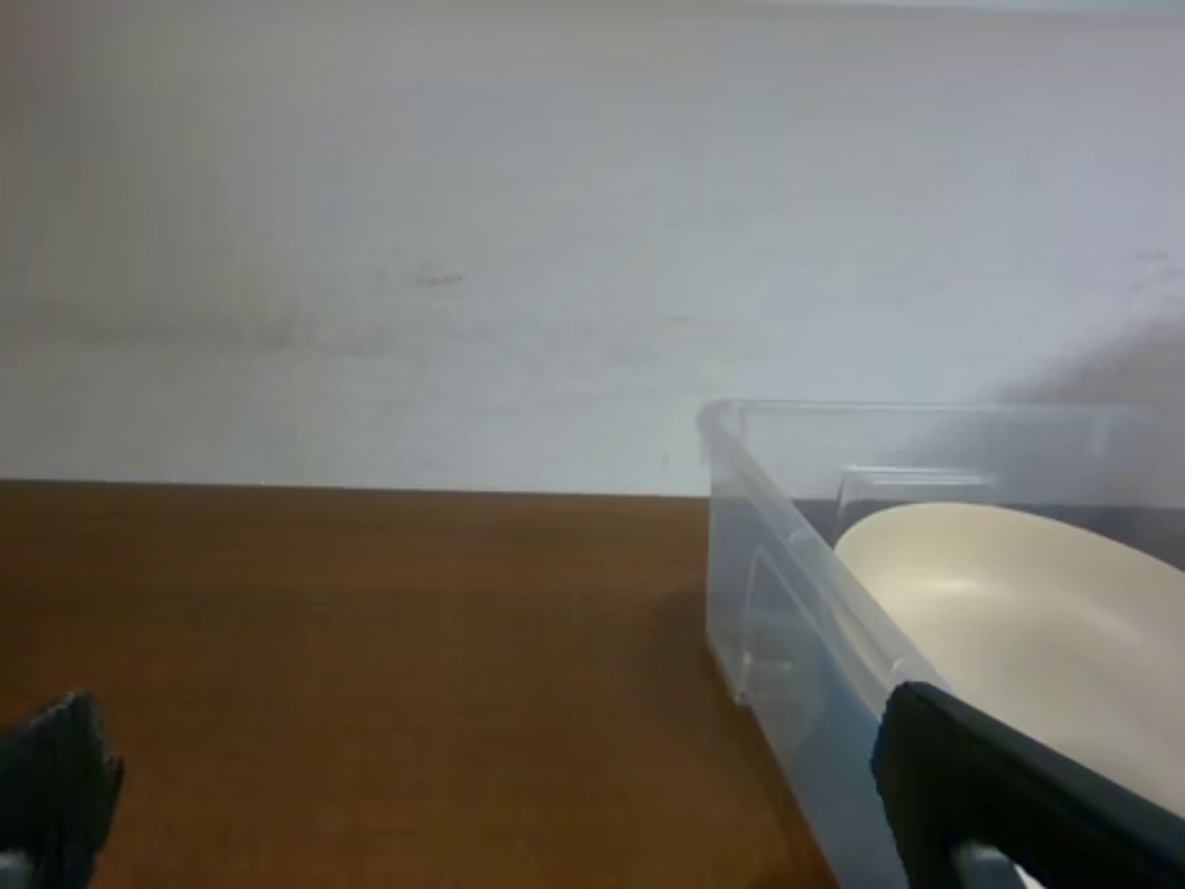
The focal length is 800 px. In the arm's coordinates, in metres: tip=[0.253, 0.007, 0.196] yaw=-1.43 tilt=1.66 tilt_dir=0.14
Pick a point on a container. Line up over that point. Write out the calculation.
Container: pixel (815, 465)
Spot straight below the gripper: below the image
Error right in the image: about 0.182 m
Error up in the image: about 0.344 m
Image right, in the arm's axes = (cos(yaw), sin(yaw)) = (cos(-1.43), sin(-1.43)) = (0.140, -0.990)
Image up, in the arm's axes = (-sin(yaw), cos(yaw)) = (0.990, 0.140)
Move = error right * image right + error up * image up = 0.182 * (0.140, -0.990) + 0.344 * (0.990, 0.140) = (0.366, -0.132) m
Target = tip + move = (0.253, 0.007) + (0.366, -0.132) = (0.619, -0.125) m
Distance to move = sqrt(0.366^2 + (-0.132)^2) = 0.389 m
Lined up already (within 0.02 m)? 0.389 >= 0.02, so no
